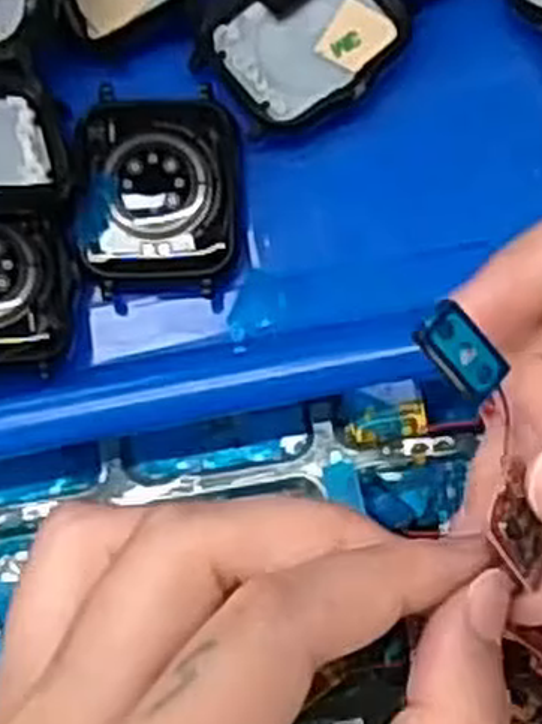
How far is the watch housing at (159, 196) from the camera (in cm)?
24.6
